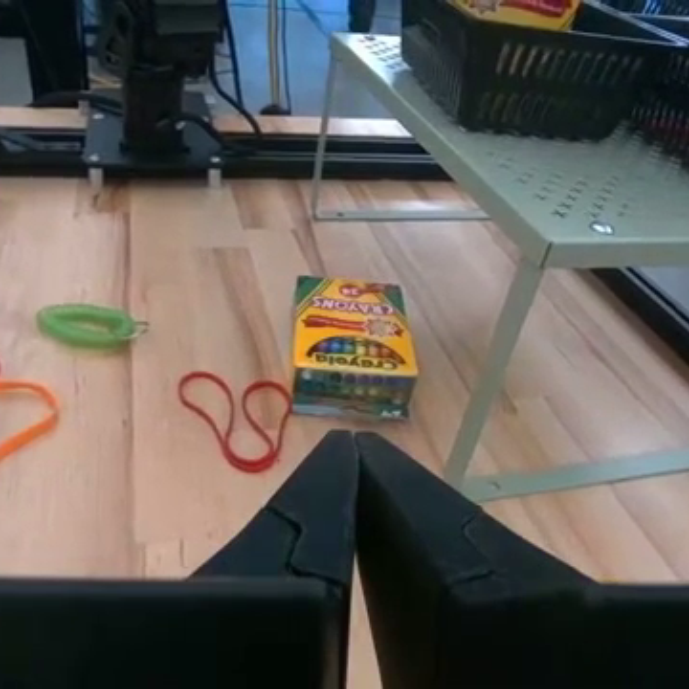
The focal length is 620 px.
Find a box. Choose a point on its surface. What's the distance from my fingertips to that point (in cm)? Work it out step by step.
Where the fingertips would meet: pixel (362, 454), depth ≈ 10.9 cm
Box: pixel (353, 345), depth ≈ 37.6 cm
Ahead = object depth - fingertip depth = 37.6 - 10.9 = 26.7 cm
Right of the fingertips ≈ 2.0 cm
Down from the fingertips ≈ -2.1 cm
Straight-line distance = sqrt(ahead^2 + right^2 + down^2) = sqrt(26.7^2 + 2.0^2 + (-2.1)^2) = 26.9 cm
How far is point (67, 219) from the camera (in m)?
0.51
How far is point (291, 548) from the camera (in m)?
0.06
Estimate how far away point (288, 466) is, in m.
0.33
